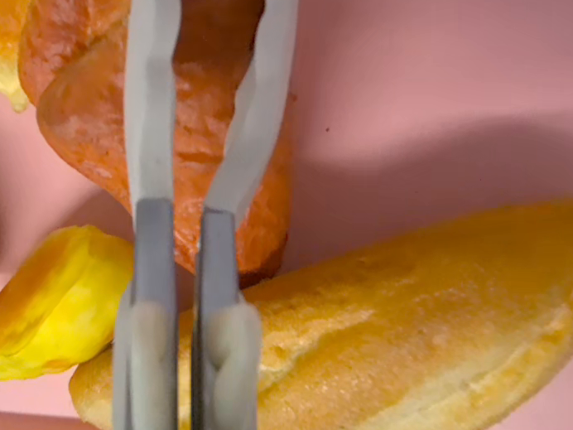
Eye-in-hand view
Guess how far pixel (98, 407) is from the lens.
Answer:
Its depth is about 19.9 cm.
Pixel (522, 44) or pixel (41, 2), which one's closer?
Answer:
The closer one is pixel (41, 2).
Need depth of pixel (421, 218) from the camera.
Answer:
It's about 20.4 cm away.
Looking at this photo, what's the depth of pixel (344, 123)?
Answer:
About 20.6 cm from the camera.
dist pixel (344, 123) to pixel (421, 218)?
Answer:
Around 4.1 cm, point to point.
